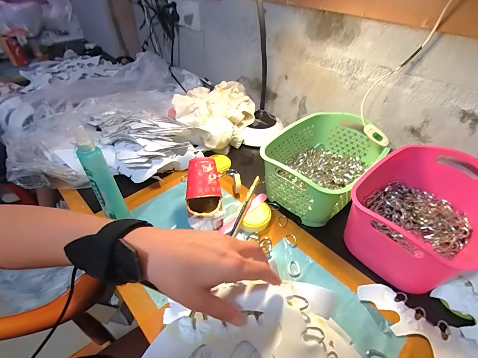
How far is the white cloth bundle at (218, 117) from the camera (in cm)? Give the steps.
Edges: (172, 106), (255, 106)
True size ≈ 23.6 cm
Size in pixels = 255 - 172 = 83 px
Focal length ≈ 260 px
Depth = focal length · true size / size in pixels = 260 · 23.6 / 83 = 73.9 cm
